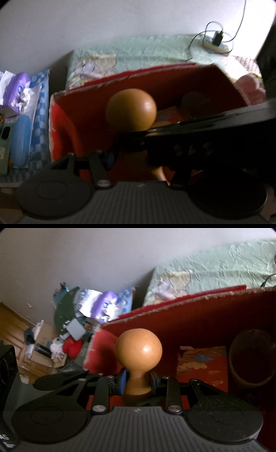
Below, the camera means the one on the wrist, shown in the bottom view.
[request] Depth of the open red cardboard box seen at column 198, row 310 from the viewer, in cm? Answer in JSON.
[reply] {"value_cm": 14.0}
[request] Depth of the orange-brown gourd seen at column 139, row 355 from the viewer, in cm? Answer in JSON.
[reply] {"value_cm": 11.8}
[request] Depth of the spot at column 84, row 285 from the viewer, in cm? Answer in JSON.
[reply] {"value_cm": 72.9}
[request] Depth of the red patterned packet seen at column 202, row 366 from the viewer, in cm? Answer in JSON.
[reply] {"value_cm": 16.9}
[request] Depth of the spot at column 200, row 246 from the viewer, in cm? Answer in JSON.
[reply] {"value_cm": 35.4}
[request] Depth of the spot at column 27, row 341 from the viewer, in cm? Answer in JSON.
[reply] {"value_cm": 80.4}
